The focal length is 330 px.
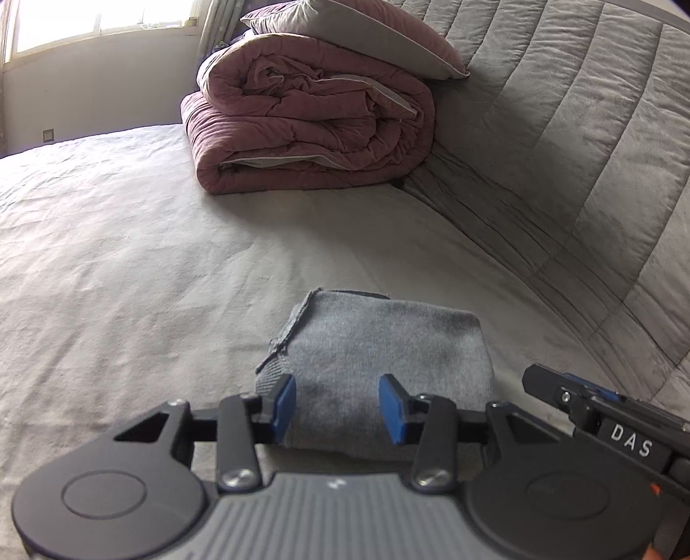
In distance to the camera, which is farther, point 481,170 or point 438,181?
point 438,181

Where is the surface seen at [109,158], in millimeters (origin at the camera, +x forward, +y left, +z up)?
(664, 609, 331)

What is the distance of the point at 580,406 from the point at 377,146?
0.625 metres

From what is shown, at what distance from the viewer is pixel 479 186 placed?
62.1cm

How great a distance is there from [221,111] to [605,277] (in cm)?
72.1

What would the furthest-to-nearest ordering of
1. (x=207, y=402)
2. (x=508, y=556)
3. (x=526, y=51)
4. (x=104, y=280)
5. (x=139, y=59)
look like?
(x=139, y=59)
(x=526, y=51)
(x=104, y=280)
(x=207, y=402)
(x=508, y=556)

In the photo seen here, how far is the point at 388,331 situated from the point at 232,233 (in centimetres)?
29.8

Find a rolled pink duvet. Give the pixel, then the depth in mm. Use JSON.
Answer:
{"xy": [309, 122], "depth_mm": 577}

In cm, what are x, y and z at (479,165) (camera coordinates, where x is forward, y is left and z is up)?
(61.8, -27.8, 24.0)

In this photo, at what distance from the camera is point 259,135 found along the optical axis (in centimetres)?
53.7

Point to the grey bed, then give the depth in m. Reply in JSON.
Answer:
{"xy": [118, 266], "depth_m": 0.359}

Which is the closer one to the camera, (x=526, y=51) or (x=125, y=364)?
(x=125, y=364)

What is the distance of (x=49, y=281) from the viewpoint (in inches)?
12.03

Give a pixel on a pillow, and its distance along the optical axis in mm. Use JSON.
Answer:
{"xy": [353, 30], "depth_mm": 470}

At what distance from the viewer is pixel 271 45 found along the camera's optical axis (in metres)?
0.477

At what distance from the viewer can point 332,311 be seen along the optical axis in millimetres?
301

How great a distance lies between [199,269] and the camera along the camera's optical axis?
1.271 feet

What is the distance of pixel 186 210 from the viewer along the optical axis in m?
0.500

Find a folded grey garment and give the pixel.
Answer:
[377,345]

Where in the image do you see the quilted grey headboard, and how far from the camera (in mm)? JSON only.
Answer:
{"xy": [585, 145], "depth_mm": 425}

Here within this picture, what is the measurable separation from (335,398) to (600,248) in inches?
18.57

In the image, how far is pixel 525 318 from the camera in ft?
1.383
